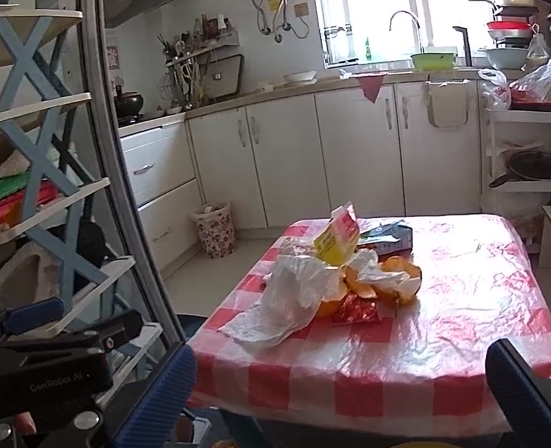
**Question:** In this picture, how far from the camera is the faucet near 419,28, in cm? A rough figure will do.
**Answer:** 164cm

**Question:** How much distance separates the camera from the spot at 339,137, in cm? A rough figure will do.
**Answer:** 161cm

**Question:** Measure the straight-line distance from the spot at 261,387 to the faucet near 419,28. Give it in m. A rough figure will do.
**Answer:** 1.96m

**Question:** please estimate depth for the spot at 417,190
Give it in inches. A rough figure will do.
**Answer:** 60in

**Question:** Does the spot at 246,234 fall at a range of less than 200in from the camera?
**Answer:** yep

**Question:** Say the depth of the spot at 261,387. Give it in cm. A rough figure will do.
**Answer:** 40cm

